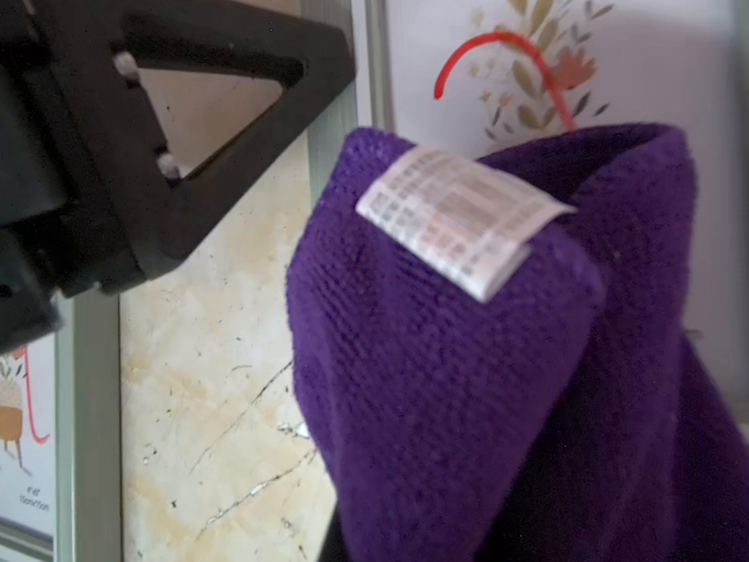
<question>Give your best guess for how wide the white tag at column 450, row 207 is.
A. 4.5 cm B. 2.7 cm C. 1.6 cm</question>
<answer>B</answer>
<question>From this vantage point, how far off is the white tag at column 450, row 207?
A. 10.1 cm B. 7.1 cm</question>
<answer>B</answer>
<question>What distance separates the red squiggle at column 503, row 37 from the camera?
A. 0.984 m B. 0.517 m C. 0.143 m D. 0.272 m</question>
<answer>C</answer>
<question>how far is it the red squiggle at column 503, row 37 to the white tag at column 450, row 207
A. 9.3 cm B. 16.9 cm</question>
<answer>A</answer>
